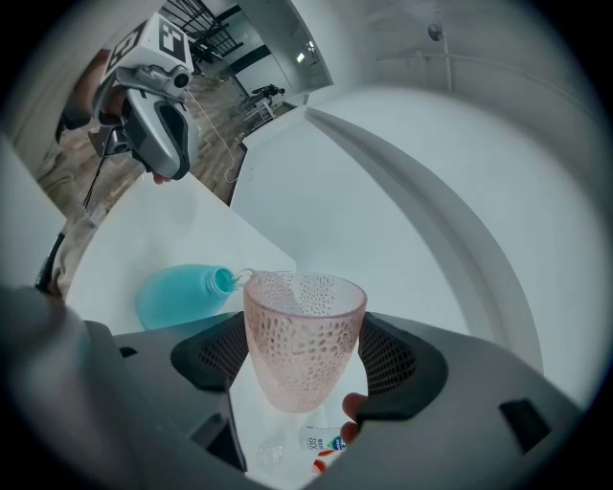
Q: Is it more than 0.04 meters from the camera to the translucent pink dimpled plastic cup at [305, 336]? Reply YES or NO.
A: YES
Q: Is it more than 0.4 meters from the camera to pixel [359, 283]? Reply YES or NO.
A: YES
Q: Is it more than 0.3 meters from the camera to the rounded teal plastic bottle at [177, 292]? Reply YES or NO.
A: NO
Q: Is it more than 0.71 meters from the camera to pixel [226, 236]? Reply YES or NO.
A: NO
